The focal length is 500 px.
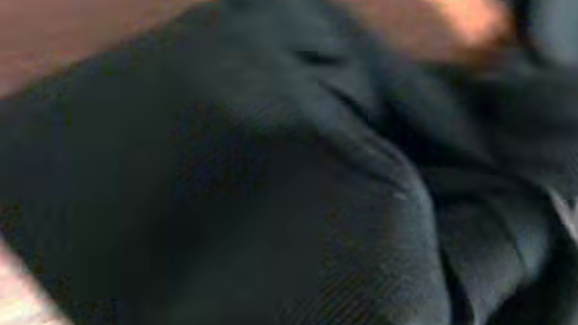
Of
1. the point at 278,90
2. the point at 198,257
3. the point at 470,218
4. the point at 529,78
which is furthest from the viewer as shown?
the point at 529,78

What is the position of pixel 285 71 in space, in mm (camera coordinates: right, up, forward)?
(-1, 32, 180)

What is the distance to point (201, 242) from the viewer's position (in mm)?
156

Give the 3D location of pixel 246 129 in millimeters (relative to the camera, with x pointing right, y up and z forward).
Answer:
(-13, 11, 170)

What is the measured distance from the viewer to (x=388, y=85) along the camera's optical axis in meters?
0.198

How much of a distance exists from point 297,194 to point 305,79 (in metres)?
0.046

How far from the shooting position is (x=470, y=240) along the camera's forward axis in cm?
20.0

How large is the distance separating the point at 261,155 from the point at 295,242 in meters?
0.033

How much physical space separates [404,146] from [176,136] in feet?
0.294

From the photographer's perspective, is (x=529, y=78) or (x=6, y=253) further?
(x=529, y=78)

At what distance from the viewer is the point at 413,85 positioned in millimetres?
201

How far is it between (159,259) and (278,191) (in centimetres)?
4.1

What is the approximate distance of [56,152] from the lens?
16.0 cm

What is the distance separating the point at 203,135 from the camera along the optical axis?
0.168 meters

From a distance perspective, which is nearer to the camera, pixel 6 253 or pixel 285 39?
pixel 6 253

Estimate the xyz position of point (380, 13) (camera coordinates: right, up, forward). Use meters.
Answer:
(0.037, 0.060, 0.202)

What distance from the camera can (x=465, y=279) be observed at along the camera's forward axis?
197 millimetres

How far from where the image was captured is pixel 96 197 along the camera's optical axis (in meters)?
0.161

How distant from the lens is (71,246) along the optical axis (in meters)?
0.160

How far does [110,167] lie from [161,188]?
0.016 m

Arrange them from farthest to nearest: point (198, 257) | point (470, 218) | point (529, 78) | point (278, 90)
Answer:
point (529, 78) > point (470, 218) > point (278, 90) > point (198, 257)

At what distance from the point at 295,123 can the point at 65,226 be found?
7.7 cm

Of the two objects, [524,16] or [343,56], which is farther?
[524,16]
